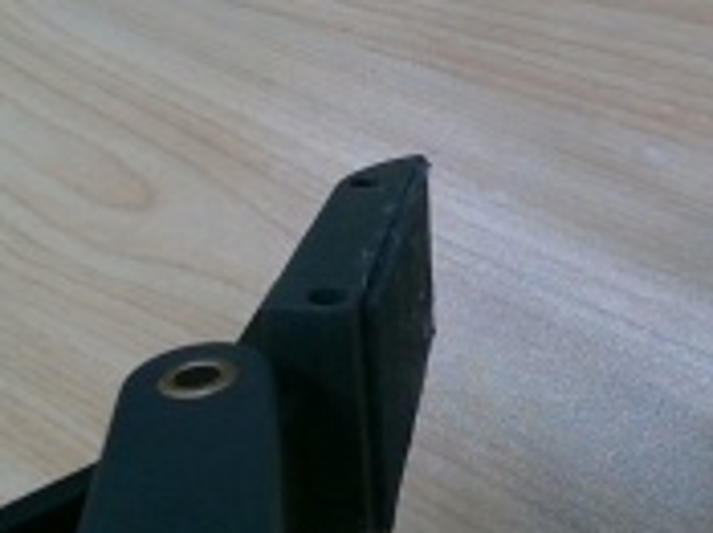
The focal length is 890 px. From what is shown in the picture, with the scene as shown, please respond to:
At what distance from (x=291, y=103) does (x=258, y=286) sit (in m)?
0.040

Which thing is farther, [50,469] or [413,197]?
[50,469]

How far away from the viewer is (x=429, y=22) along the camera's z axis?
0.564ft

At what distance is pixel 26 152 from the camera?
0.577 feet

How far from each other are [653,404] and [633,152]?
4.6cm

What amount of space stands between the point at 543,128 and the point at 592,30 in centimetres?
2.6

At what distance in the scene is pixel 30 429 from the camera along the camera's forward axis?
5.58 inches

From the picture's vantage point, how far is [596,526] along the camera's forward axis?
4.42 inches

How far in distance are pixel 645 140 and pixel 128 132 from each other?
0.095 meters

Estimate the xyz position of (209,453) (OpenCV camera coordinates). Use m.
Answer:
(-0.010, 0.013, 0.065)

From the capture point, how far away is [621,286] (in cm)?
13.0

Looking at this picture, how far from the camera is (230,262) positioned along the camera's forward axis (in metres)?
0.150

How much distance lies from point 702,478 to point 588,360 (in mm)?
23

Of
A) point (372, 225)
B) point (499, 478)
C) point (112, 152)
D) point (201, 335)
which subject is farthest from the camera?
point (112, 152)

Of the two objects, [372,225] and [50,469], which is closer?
[372,225]

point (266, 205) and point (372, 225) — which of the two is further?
point (266, 205)

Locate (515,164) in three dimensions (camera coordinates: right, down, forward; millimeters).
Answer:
(27, -17, 148)

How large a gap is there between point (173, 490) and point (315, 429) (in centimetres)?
1.7

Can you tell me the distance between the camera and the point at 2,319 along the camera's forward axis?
0.155 meters

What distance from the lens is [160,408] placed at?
0.070 meters

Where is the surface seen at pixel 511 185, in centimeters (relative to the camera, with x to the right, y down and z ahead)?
(2.6, -1.4, 14.6)

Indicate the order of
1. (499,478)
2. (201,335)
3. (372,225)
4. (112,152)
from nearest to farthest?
(372,225) < (499,478) < (201,335) < (112,152)

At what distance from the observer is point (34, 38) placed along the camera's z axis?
7.69 inches
